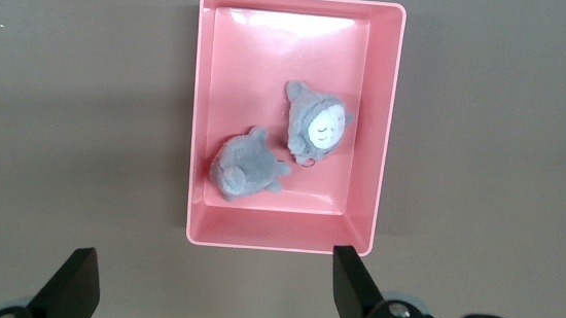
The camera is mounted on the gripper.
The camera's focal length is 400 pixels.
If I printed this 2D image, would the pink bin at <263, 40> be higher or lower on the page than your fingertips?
higher
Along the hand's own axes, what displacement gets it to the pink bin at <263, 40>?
right: 1.8 inches, up: 4.3 inches and forward: 16.3 inches
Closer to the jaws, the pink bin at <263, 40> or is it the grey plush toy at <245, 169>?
grey plush toy
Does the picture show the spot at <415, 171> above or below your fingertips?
above
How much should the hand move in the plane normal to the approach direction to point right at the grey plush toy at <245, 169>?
right: 0.7 inches and down: 2.4 inches
